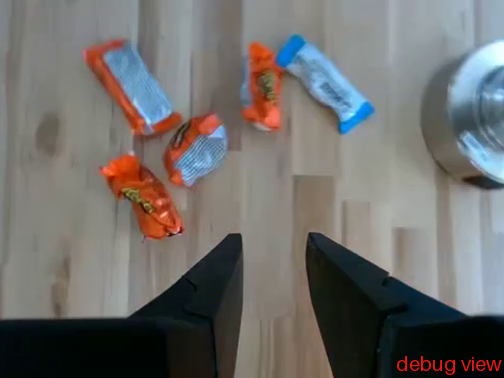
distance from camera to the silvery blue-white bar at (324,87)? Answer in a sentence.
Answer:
The camera is 29 cm from the silvery blue-white bar at (324,87).
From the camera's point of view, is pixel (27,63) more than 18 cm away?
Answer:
Yes.
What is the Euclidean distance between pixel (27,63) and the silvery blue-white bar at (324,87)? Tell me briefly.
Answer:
24 cm or so.
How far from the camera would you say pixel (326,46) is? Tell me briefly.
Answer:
Looks like 30 cm.
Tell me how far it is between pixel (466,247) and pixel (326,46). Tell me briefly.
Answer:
Roughly 22 cm.
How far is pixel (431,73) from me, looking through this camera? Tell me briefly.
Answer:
Looks like 32 cm.
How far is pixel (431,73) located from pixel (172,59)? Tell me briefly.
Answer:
Just about 24 cm.
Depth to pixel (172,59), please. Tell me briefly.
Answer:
28 cm, roughly.
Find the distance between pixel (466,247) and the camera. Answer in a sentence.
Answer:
It's about 31 cm away.
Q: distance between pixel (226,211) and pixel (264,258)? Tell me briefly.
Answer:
About 5 cm.
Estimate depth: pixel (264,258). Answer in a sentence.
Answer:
The depth is 28 cm.
